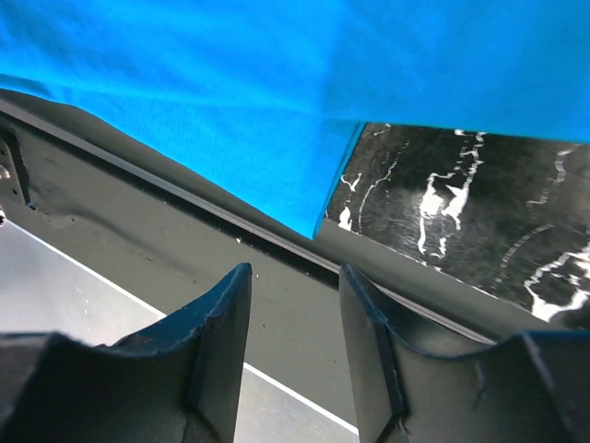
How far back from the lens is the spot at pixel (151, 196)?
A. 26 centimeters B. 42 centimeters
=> A
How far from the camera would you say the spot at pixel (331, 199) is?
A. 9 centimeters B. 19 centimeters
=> B
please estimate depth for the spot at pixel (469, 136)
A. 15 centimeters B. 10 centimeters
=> A
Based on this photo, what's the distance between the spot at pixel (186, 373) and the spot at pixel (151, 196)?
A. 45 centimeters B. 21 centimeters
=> B
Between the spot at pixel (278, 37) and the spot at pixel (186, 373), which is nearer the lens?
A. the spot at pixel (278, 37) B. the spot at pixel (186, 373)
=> B
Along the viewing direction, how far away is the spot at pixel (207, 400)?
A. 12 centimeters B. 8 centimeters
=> B
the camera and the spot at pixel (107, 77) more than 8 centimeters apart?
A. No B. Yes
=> B
